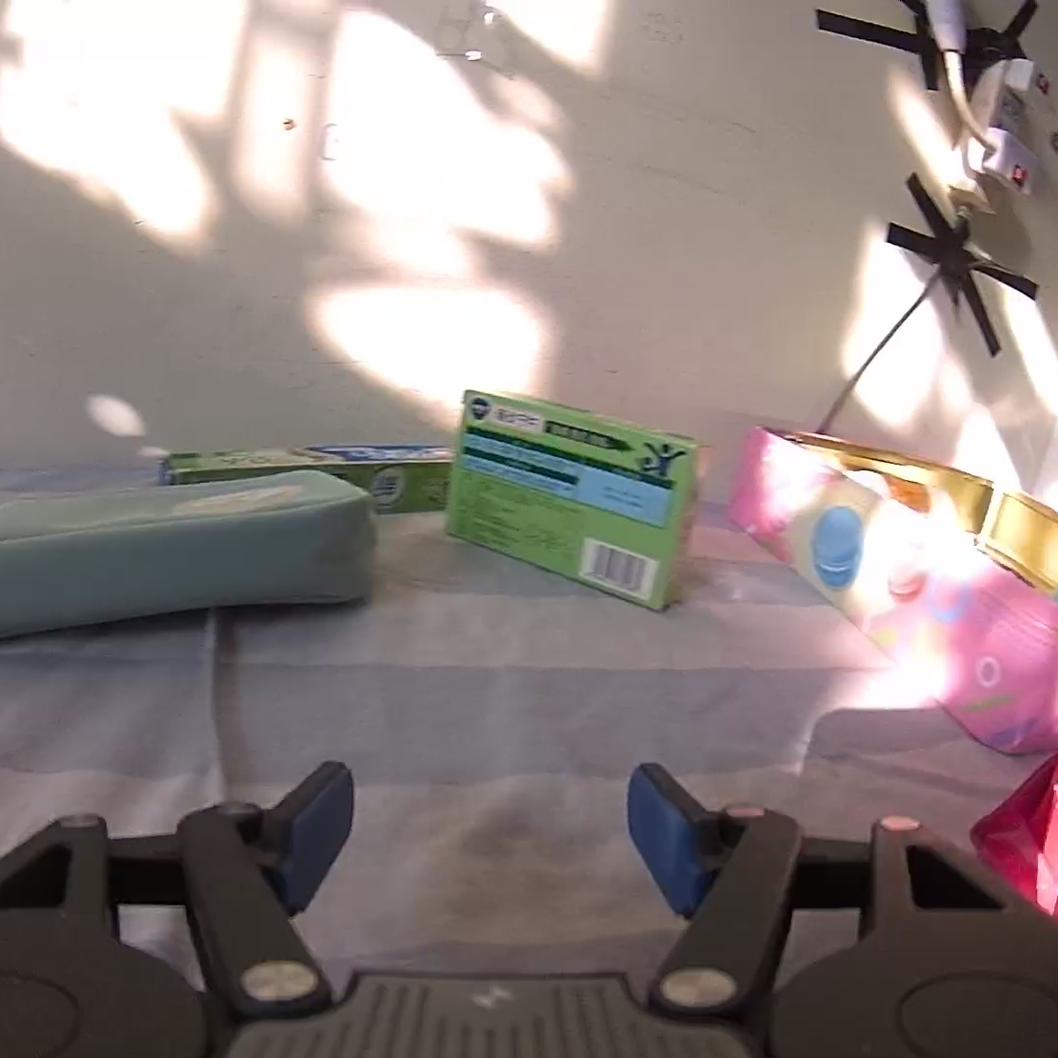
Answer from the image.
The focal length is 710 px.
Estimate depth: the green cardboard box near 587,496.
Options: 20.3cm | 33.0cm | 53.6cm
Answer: 33.0cm
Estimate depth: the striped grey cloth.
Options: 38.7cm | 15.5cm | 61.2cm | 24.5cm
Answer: 24.5cm
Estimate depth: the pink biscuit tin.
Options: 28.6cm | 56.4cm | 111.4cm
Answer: 28.6cm
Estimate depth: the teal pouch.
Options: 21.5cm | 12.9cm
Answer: 21.5cm
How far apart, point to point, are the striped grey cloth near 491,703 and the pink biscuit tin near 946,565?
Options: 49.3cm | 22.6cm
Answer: 22.6cm
